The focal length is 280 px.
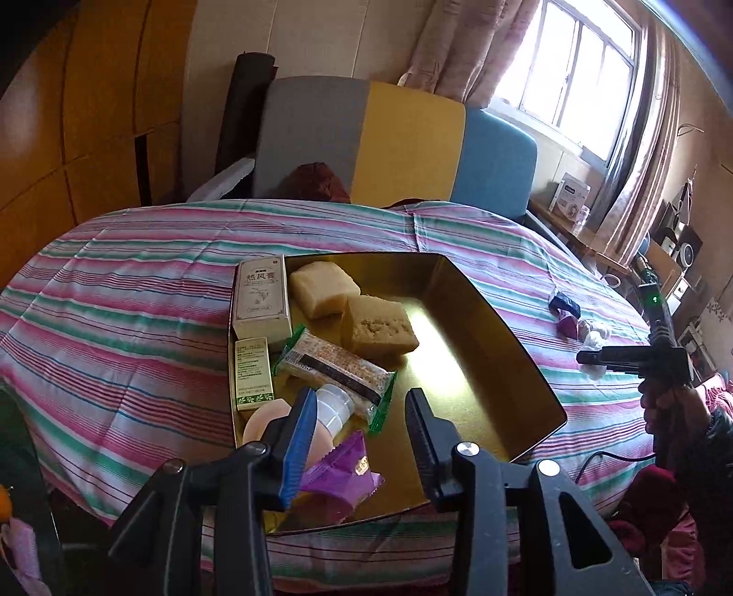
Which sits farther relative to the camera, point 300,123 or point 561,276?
point 300,123

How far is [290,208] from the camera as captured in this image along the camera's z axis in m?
0.518

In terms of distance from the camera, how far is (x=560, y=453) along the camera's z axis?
0.755ft

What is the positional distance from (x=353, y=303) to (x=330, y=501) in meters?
0.185

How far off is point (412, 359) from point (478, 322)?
9.8cm

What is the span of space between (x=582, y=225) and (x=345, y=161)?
4.577ft

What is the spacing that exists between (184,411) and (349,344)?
0.171 metres

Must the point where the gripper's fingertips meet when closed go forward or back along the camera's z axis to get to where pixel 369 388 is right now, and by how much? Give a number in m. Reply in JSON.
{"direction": "forward", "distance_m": 0.105}

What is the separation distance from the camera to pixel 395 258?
1.196 ft

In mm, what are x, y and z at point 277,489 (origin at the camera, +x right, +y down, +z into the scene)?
(-22, 45, 62)

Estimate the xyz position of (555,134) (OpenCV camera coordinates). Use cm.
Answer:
(110.3, -104.5, 103.5)

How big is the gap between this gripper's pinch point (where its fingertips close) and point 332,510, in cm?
10.5

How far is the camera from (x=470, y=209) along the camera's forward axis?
0.621 metres

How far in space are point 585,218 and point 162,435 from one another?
6.604 feet

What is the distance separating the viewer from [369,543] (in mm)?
164

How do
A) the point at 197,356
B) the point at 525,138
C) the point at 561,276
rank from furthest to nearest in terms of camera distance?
the point at 525,138, the point at 561,276, the point at 197,356

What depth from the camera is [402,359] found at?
30.3 cm

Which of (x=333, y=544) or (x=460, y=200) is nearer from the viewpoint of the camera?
(x=333, y=544)

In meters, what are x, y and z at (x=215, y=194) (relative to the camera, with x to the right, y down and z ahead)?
(-0.390, -0.337, 0.632)

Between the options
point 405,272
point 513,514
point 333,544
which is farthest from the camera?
point 405,272

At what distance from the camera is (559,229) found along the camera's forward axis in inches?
39.60

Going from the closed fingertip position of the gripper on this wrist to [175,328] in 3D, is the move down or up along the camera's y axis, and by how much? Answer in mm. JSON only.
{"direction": "up", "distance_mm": 25}

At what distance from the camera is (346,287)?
0.993 ft

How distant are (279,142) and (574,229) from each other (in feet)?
4.476

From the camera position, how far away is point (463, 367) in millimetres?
307

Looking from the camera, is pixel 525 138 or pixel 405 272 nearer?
pixel 405 272

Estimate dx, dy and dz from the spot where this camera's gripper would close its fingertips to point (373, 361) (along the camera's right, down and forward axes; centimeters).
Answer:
(1.4, 0.9, 16.3)
